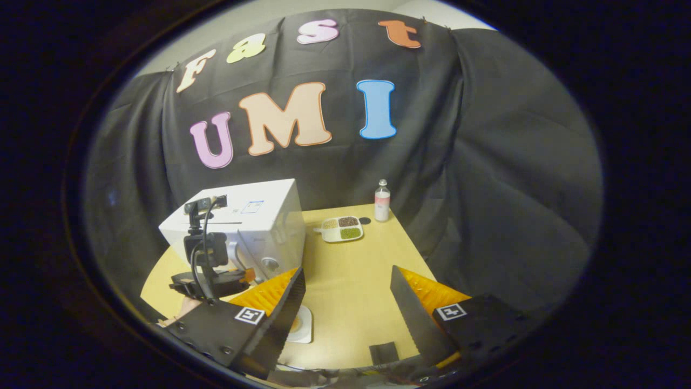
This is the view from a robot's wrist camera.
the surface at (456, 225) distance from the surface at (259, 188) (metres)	0.949
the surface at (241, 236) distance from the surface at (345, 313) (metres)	0.333
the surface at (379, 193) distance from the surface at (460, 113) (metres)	0.614
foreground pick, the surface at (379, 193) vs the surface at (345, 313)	surface at (345, 313)
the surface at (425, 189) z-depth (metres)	0.827
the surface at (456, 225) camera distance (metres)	0.787
